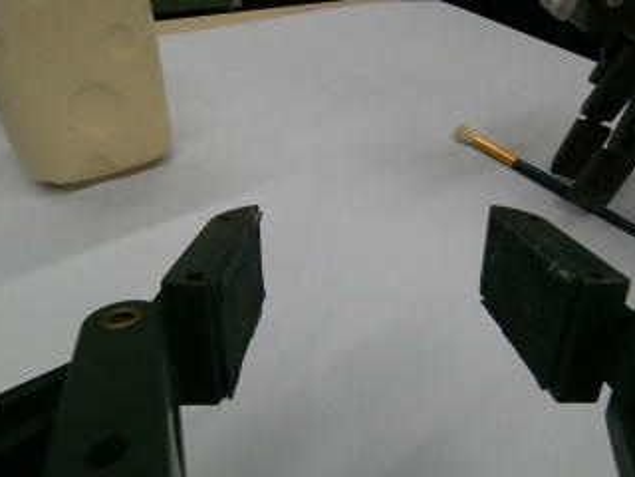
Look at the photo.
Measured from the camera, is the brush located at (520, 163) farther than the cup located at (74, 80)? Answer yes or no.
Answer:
yes
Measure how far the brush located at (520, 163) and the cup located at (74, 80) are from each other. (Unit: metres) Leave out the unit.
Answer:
0.275
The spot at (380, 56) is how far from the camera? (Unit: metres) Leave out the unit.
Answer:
0.437
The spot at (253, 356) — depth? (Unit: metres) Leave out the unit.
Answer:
0.182
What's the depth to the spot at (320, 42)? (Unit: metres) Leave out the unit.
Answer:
0.449
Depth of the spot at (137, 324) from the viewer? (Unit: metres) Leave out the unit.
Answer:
0.072
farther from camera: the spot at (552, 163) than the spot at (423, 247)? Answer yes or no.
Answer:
yes
